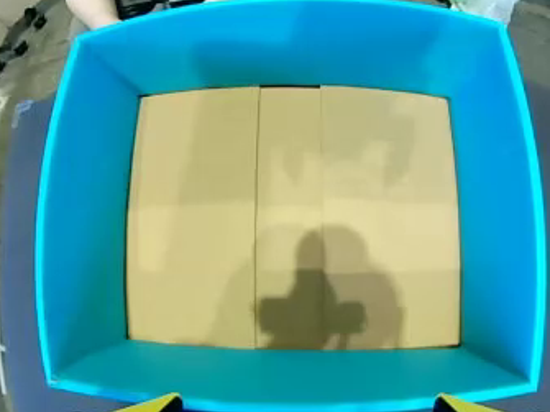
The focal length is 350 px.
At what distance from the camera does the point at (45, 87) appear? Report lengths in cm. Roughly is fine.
Roughly 135 centimetres
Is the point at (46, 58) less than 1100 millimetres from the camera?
Nope
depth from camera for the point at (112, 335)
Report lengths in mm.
Roughly 307 millimetres
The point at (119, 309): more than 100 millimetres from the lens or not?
Yep
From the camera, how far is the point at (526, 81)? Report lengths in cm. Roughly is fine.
Roughly 36 centimetres
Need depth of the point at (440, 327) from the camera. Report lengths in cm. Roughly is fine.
Roughly 31 centimetres
